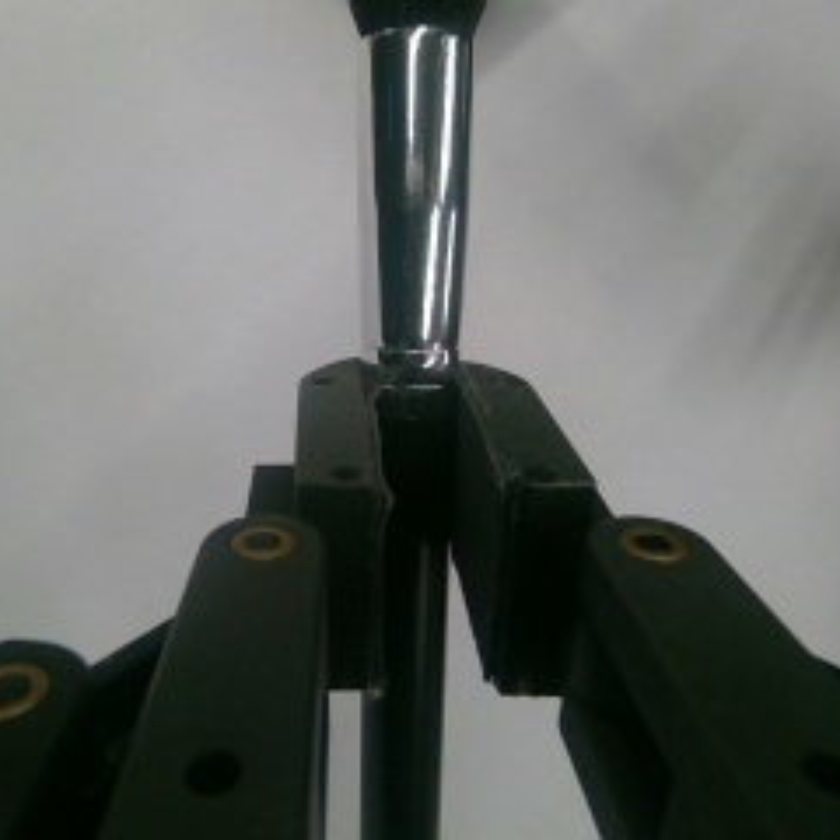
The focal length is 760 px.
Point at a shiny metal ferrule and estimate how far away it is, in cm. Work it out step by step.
Position in the image: (418, 82)
Endpoints: (362, 206), (463, 206)
Span in pixels = 463 - 362 = 101 px
True span: about 1.1 cm
Depth = focal length * true span / span in pixels = 760 * 1.1 / 101 = 8.3 cm
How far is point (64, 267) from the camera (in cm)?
19.5
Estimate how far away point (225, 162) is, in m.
0.223
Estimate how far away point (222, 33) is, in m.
0.239
